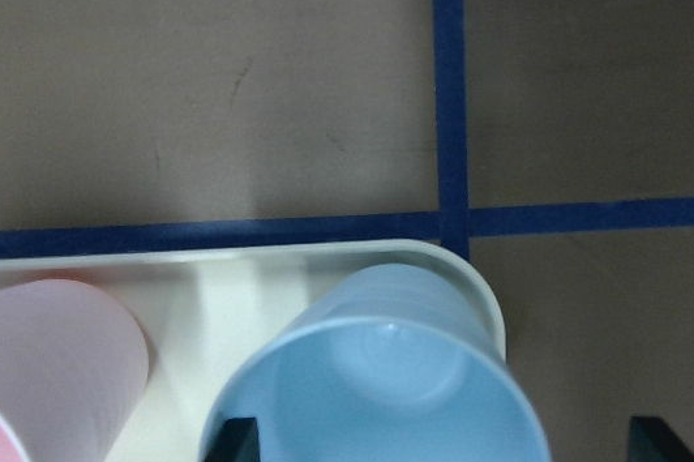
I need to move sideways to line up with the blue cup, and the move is fifteen millimetres to the left.
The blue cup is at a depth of two hundred nine millimetres.
